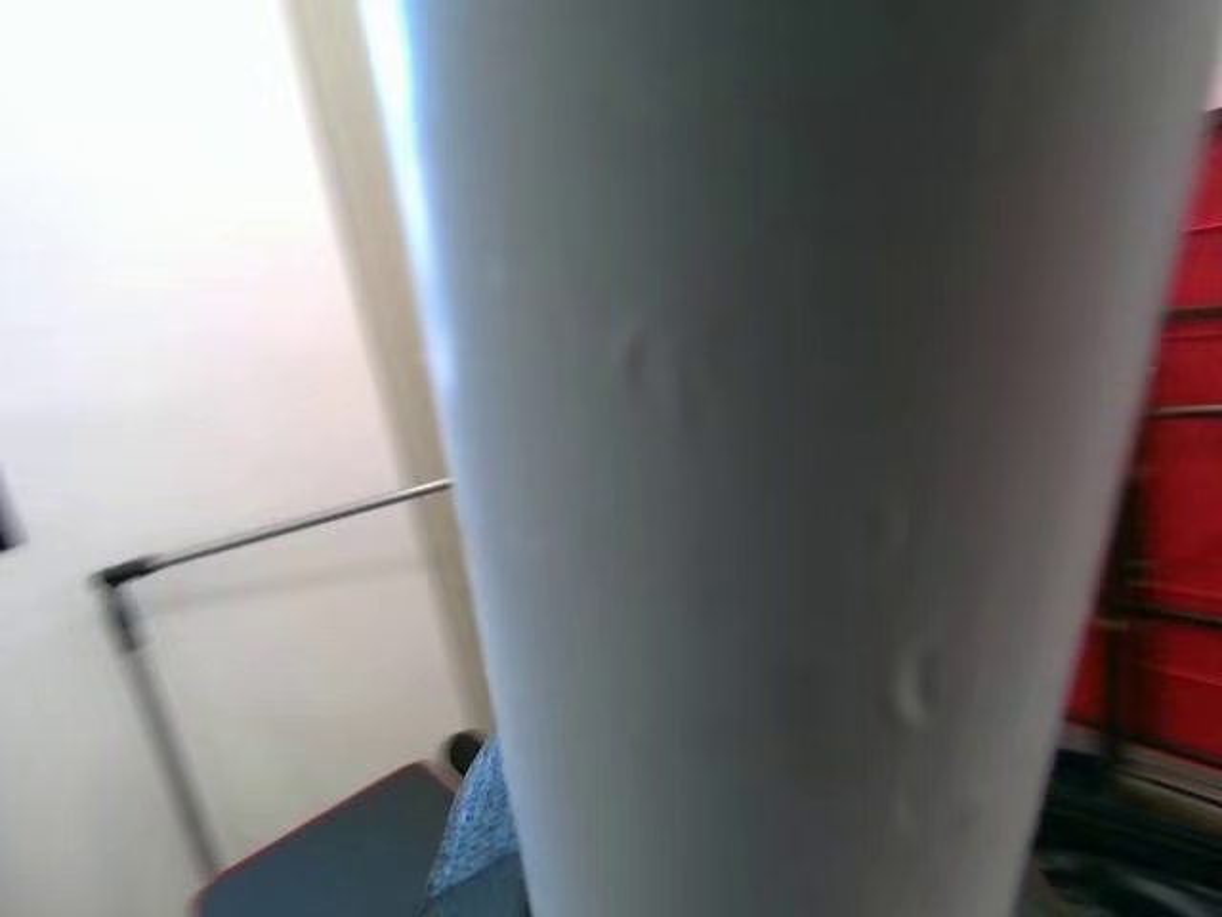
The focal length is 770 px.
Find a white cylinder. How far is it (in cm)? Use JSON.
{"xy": [791, 277], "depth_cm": 5.6}
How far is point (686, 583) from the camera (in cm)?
6.8
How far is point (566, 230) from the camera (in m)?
0.058
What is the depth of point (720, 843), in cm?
7.6
